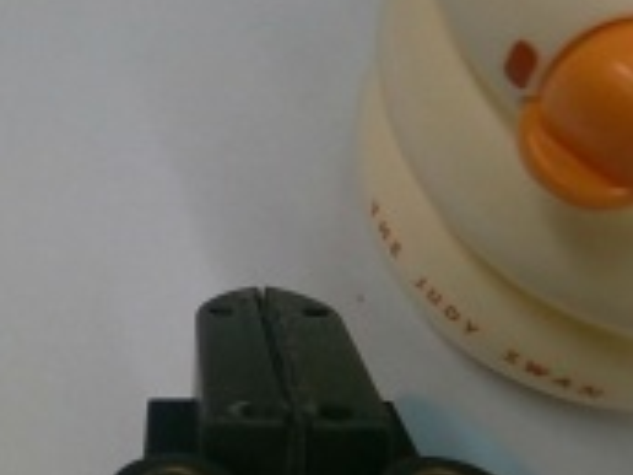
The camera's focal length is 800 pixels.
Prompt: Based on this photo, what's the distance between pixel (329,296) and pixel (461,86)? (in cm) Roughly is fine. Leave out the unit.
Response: 7

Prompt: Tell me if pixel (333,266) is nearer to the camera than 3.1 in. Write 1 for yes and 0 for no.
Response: 0

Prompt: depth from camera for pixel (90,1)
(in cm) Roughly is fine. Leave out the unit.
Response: 20

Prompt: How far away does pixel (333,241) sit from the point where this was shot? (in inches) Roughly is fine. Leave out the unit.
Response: 7

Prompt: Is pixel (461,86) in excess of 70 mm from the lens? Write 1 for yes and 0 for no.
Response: 1

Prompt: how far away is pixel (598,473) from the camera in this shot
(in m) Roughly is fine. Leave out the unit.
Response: 0.16

